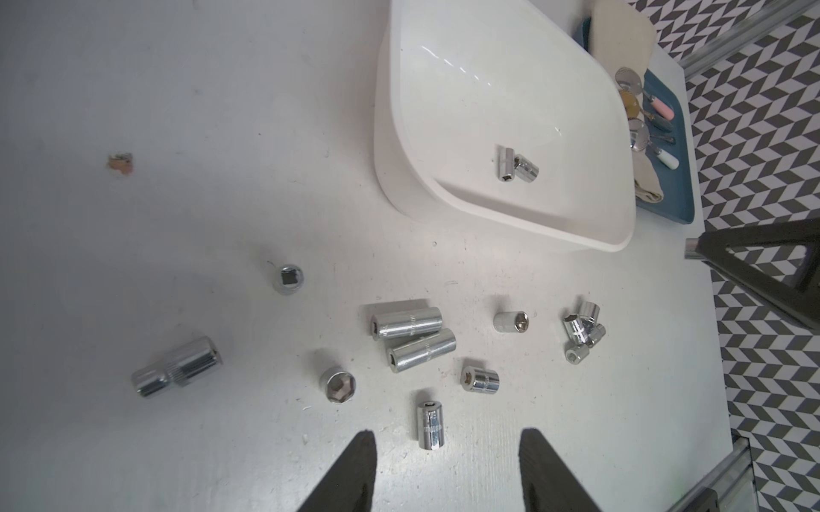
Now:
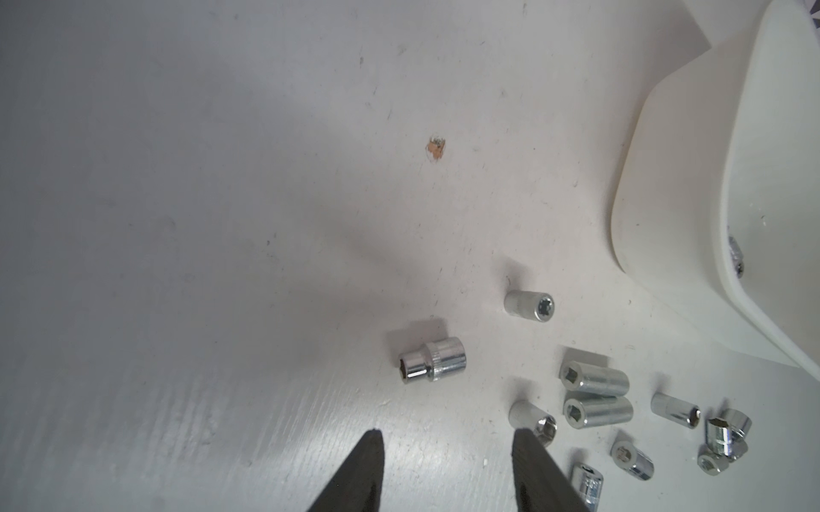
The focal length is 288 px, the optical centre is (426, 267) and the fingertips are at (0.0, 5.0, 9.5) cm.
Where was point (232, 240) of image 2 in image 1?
out of view
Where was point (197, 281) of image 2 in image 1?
out of view
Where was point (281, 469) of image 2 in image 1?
out of view
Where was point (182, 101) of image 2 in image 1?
out of view
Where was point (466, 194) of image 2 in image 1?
[182, 198]
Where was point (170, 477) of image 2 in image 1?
out of view
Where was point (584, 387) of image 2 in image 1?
[385, 334]
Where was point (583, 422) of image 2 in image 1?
[398, 365]
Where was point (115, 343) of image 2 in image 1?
out of view
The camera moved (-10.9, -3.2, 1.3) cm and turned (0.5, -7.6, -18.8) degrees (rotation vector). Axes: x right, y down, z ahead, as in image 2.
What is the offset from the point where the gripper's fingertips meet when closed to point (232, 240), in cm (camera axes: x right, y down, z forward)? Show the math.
Same point in image 1: out of view, so can't triangulate
Depth by eye ~ 11.0 cm
Right of the camera = (x - centre x) * depth / focal length = (232 - 426) * 11.0 / 288 = -7.4 cm
Down from the camera = (y - centre y) * depth / focal length = (240 - 267) * 11.0 / 288 = -1.0 cm
From the fingertips = (right, down, depth) - fingertips = (-7.4, -1.0, 11.0) - (0.0, 5.0, 9.5) = (-7.4, -6.0, 1.5) cm
Between the fingers? no
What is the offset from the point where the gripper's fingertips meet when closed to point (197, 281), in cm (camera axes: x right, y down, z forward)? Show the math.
Same point in image 1: out of view, so can't triangulate
Depth by eye ~ 10.6 cm
Right of the camera = (x - centre x) * depth / focal length = (197 - 426) * 10.6 / 288 = -8.4 cm
Down from the camera = (y - centre y) * depth / focal length = (281 - 267) * 10.6 / 288 = 0.5 cm
From the fingertips = (right, down, depth) - fingertips = (-8.4, 0.5, 10.6) - (0.0, 5.0, 9.5) = (-8.4, -4.5, 1.1) cm
Between the fingers? no
